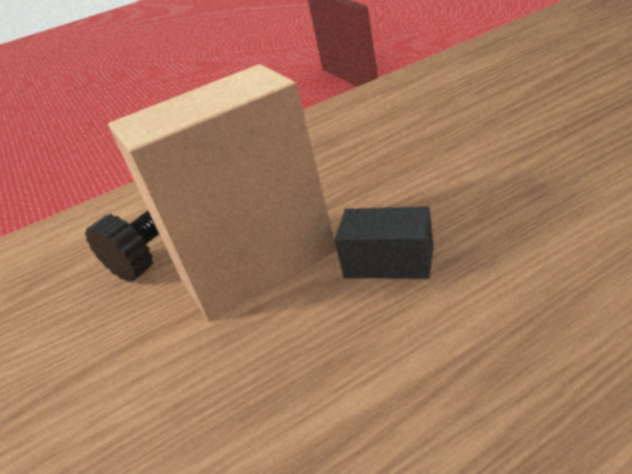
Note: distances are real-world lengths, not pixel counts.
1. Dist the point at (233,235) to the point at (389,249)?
7.6 cm
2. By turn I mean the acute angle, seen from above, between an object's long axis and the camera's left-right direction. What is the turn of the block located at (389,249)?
14°
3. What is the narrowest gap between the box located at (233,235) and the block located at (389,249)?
0.8 cm
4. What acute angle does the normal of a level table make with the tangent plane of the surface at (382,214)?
90°
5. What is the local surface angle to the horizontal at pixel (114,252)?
90°
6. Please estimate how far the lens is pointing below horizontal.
36°
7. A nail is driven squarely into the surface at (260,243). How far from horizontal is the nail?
0°
